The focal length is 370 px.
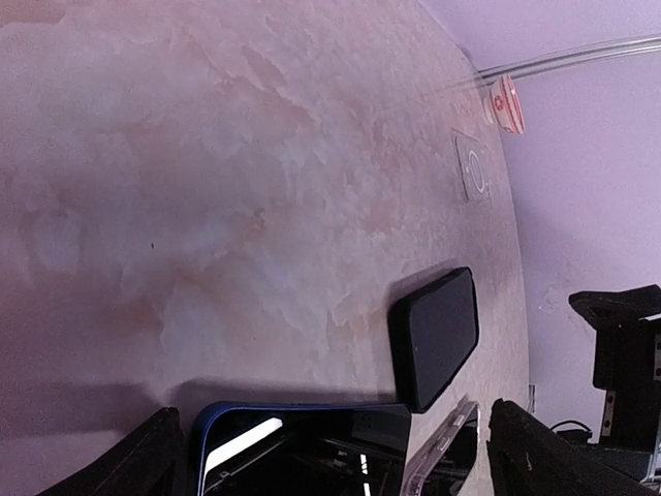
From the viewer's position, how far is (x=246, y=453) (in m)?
0.112

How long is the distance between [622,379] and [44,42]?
359 millimetres

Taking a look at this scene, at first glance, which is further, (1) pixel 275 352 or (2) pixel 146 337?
(1) pixel 275 352

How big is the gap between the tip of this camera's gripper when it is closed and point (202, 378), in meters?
0.046

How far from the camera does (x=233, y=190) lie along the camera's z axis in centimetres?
12.9

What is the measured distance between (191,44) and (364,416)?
0.184 metres

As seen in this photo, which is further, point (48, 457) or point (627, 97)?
point (627, 97)

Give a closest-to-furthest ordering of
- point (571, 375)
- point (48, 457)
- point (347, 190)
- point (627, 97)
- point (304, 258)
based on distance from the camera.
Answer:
point (48, 457)
point (304, 258)
point (347, 190)
point (627, 97)
point (571, 375)

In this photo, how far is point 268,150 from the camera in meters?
0.145

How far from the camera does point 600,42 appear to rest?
0.539 m

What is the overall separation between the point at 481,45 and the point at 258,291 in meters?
0.688

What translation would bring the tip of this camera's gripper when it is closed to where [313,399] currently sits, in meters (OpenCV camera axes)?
(-0.009, 0.014, 0.055)

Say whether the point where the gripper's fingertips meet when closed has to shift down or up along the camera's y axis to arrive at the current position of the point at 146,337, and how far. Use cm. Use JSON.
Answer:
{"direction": "up", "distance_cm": 2.5}

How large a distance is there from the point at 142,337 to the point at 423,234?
21.3cm

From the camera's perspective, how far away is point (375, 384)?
18.9 centimetres

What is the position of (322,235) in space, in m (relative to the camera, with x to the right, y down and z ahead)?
(-0.004, -0.006, 0.168)

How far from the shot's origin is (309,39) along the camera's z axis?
178 mm

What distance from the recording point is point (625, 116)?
56.1cm

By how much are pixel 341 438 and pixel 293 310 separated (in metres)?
0.066

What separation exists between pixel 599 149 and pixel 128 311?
84.5 cm

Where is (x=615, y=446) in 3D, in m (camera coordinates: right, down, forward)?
(0.197, 0.138, 0.172)

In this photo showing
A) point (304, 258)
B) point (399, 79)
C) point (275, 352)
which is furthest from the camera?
point (399, 79)

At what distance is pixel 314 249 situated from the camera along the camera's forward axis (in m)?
0.162

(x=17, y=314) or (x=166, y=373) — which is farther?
(x=166, y=373)

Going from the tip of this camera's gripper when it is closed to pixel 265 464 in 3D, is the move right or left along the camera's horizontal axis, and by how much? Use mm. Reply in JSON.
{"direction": "left", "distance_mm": 26}

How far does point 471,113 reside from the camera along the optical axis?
0.477m

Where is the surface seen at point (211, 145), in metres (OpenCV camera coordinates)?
(-0.043, -0.037, 0.123)
